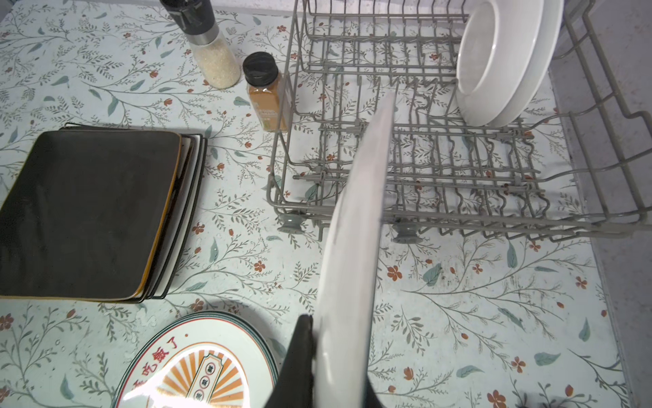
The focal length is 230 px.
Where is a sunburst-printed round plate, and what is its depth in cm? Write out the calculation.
Location: (204, 364)
Edges: (134, 359), (273, 359)
Span in the image = 273 − 134 = 139 px
True span ≈ 15.7 cm
Distance = focal length × true span ÷ span in the image = 230 × 15.7 ÷ 139 = 26.0 cm
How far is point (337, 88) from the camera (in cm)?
40.2
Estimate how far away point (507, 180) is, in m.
0.33
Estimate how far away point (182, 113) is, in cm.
39.5
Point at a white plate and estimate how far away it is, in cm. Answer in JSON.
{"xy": [499, 37], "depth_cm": 25.5}
